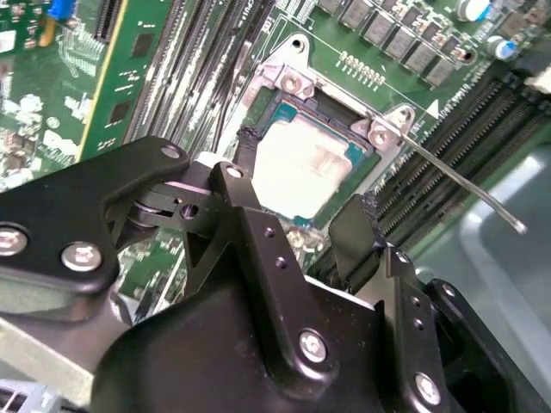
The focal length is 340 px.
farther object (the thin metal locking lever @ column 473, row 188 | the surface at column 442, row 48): The surface at column 442, row 48
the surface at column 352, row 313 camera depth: 0.085 meters
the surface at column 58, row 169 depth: 0.175 meters
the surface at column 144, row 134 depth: 0.158 meters
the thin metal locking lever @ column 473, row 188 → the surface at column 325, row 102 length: 0.069 meters
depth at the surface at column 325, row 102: 0.149 meters
